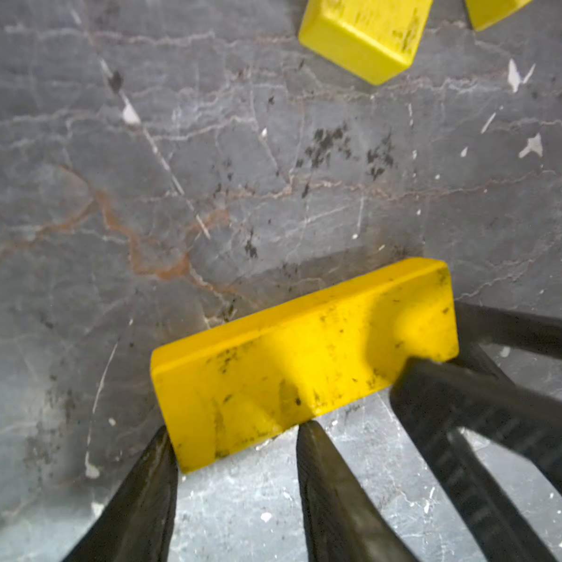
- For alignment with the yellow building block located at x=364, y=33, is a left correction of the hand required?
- no
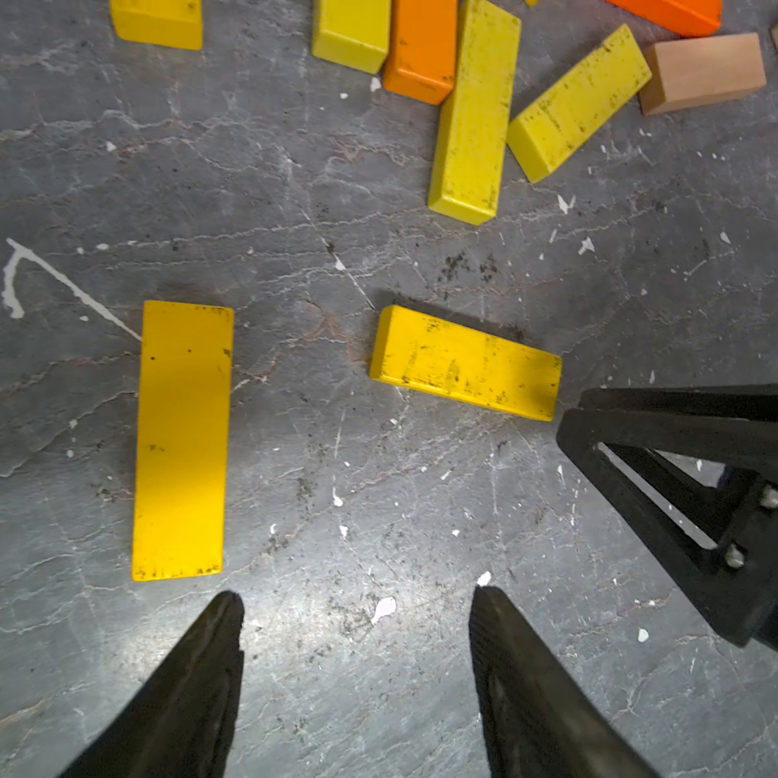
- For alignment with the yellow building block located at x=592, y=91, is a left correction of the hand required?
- no
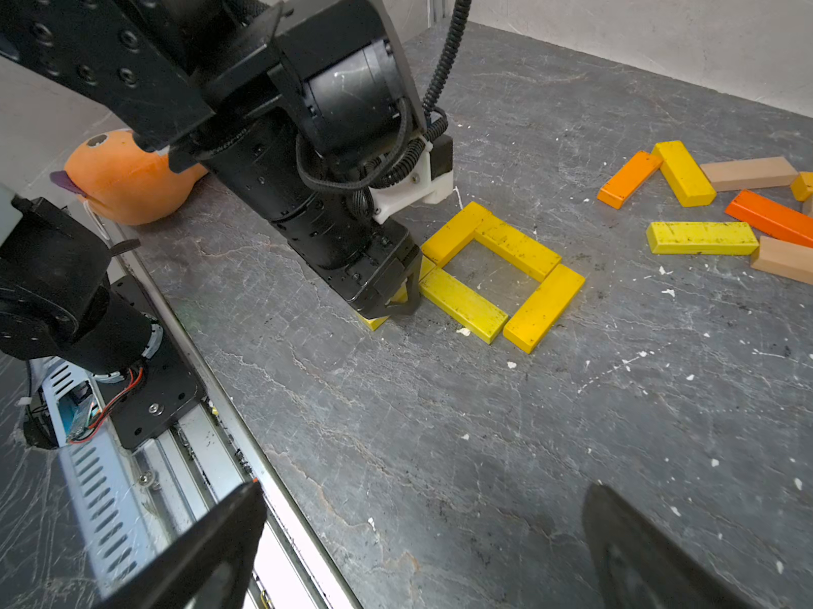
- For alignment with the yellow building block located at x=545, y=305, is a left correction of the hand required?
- no
